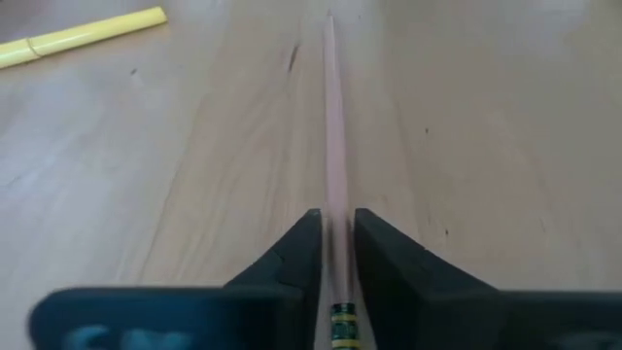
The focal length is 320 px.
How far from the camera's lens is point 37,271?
93 mm

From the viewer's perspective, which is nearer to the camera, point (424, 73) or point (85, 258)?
point (85, 258)

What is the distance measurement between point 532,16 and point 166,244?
0.189 m

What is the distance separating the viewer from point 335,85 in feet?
0.431

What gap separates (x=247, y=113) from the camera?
0.125 meters

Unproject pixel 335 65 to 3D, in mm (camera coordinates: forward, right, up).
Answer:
(139, 11, 48)

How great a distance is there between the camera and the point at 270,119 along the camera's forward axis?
0.122m

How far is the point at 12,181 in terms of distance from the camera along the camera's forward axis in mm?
112

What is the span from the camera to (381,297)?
0.076 meters

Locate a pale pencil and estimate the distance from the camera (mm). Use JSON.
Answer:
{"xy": [333, 185], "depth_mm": 105}

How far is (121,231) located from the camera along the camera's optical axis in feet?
0.326

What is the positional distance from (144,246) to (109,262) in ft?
0.035

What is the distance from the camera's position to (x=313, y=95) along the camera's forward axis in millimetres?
129

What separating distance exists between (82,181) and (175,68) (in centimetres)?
6.4

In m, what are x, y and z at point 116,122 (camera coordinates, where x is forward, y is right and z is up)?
(0.126, -0.080, 0.021)

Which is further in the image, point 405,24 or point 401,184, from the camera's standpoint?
point 405,24

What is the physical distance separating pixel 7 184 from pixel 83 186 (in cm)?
2.8
